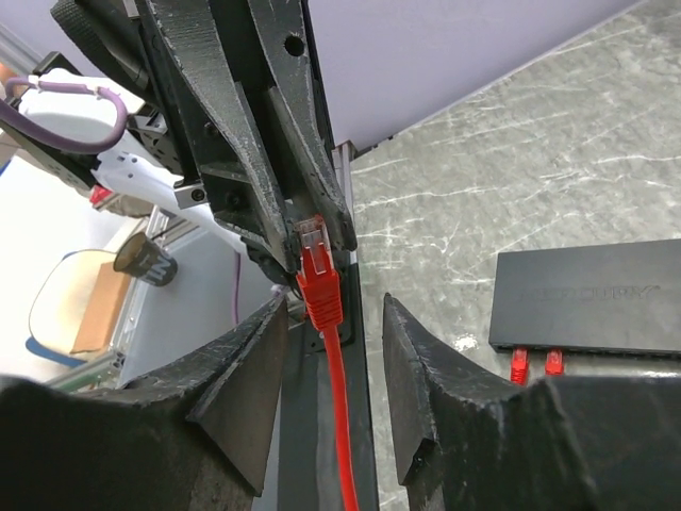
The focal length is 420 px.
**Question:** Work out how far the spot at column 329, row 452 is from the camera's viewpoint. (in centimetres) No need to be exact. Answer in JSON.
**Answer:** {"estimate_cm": 44}

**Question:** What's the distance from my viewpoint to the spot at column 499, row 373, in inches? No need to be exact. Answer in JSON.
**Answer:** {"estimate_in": 15}

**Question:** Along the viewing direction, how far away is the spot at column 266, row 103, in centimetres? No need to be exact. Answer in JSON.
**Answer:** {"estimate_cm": 16}

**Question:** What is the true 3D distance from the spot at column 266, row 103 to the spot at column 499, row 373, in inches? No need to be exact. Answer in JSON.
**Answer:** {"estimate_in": 13}

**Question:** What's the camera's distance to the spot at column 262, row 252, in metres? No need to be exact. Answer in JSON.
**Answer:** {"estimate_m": 0.46}

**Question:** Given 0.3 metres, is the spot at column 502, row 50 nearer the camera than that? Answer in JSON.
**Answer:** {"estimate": false}

